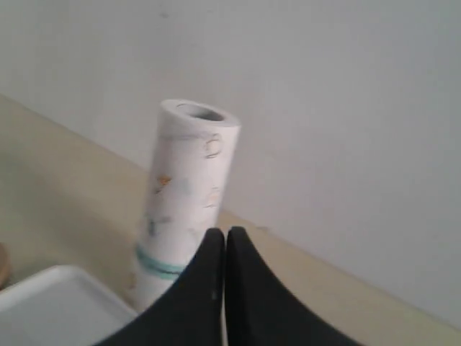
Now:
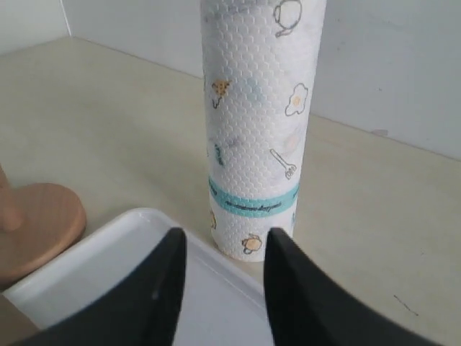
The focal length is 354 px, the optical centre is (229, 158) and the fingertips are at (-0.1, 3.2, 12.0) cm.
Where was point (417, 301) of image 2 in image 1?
out of view
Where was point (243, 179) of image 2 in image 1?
[167, 248]
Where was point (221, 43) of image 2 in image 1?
[170, 154]
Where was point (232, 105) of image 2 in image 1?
[169, 194]
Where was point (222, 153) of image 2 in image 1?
[155, 227]
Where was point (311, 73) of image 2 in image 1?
[223, 182]
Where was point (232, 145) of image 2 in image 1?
[164, 221]
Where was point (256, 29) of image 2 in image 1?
[194, 152]
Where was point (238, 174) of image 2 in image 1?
[164, 243]
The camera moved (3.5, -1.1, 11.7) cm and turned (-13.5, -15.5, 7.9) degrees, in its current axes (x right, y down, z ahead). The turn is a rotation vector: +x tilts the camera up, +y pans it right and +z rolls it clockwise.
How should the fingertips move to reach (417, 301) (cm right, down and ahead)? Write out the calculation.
Same point in image 1: out of view, so can't triangulate
Estimated depth ≈ 28.3 cm
Right of the camera ≈ 14.8 cm
Down from the camera ≈ 11.3 cm
Offset = (right, down, depth) − fingertips = (14.8, 11.3, 28.3) − (-0.1, 3.2, 12.0) = (14.9, 8.1, 16.3) cm
Between the fingers? no
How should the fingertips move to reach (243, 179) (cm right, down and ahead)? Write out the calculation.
Same point in image 1: (167, 248)
Lens distortion: small
With the camera's turn undone = (167, 248) rotated by (13.5, 15.5, -7.9) degrees = (271, 163)
Parallax in x = 271 − 243 = 28 px
Pixels from centre = 271 − 229 = 42 px
Depth = (focal length × move right − pixels from centre × move ahead) ÷ parallax = (354 × 3.5 − 42 × 11.7) ÷ 28 = (1239 − 491.4) ÷ 28 = 747.6 ÷ 28 = 26.7 cm
Right of the camera = (x − centre x) × depth ÷ focal length = (243 − 229) × 26.7 ÷ 354 = 1.1 cm
Down from the camera = (y − centre y) × depth ÷ focal length = (179 − 158) × 26.7 ÷ 354 = 1.6 cm
Offset = (right, down, depth) − fingertips = (1.1, 1.6, 26.7) − (-0.1, 3.2, 12.0) = (1.2, -1.6, 14.7) cm
Between the fingers? no
